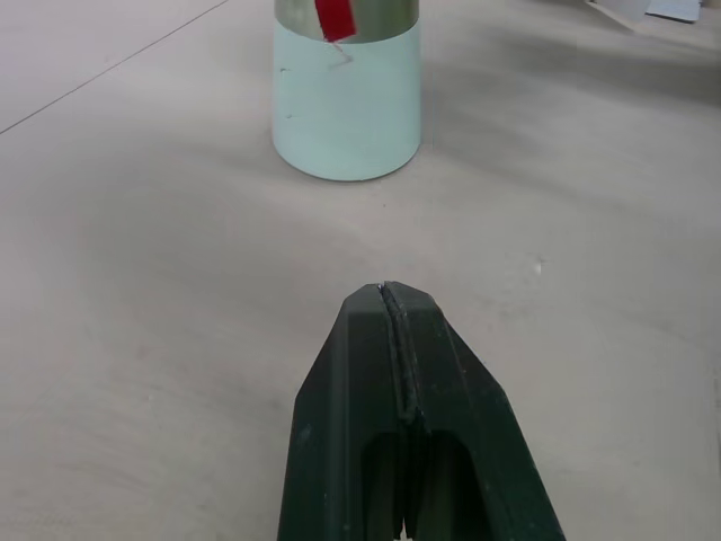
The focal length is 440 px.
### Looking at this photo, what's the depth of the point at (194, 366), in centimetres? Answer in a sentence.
From the viewpoint of this photo, the point at (194, 366) is 15.3 centimetres away.

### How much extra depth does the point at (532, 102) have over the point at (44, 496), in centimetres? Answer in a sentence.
The additional distance from the camera to the point at (532, 102), beyond the point at (44, 496), is 14.1 centimetres.

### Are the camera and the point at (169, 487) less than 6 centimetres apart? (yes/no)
no

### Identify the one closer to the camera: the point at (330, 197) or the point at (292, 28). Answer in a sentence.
Between the point at (330, 197) and the point at (292, 28), the one more in the foreground is the point at (292, 28).

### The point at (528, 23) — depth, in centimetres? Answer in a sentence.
The point at (528, 23) has a depth from the camera of 33.7 centimetres.

